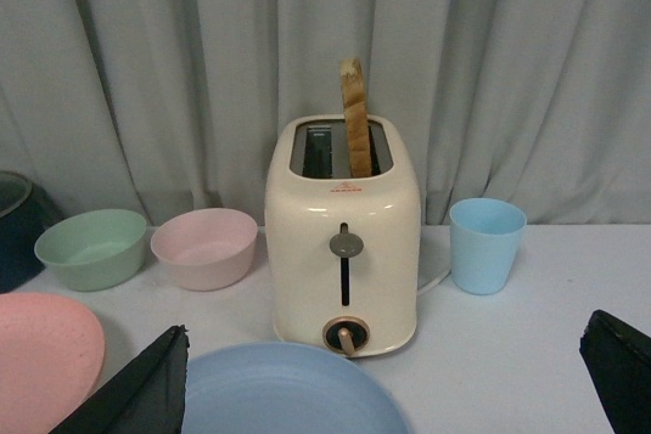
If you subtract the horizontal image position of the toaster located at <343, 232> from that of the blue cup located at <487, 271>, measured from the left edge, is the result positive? yes
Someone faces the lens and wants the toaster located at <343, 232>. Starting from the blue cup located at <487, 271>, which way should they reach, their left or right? right
